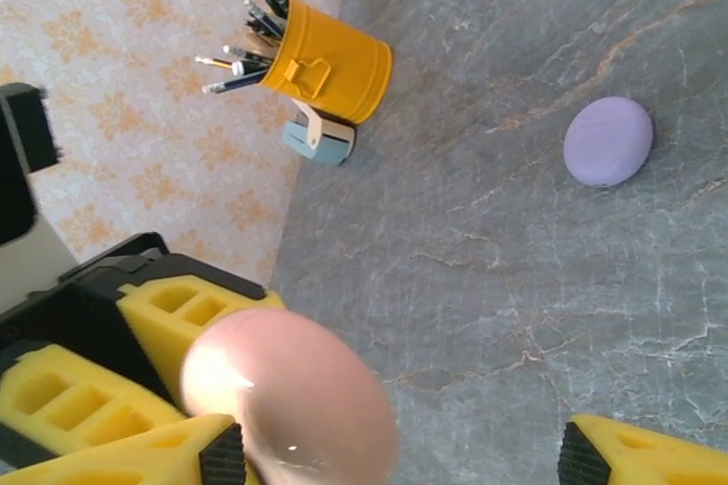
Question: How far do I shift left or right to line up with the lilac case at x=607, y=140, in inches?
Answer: Close to 4.3 in to the right.

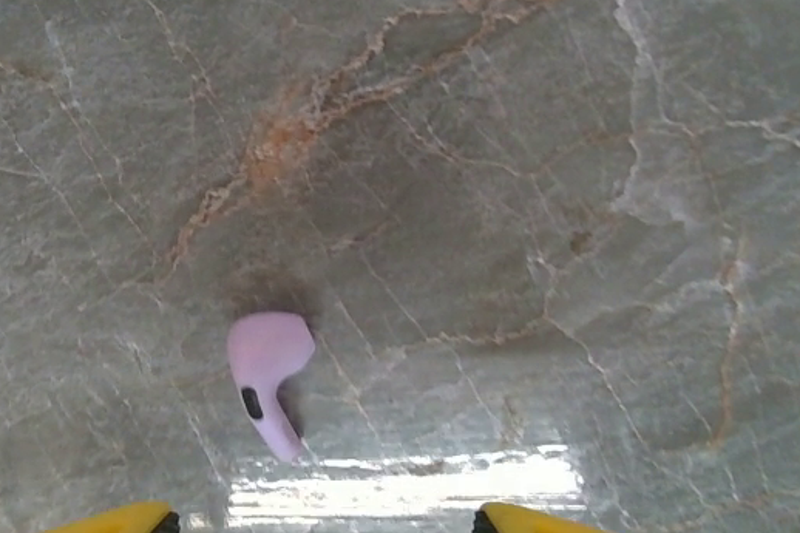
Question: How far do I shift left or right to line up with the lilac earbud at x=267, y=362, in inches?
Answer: Close to 0.4 in to the left.

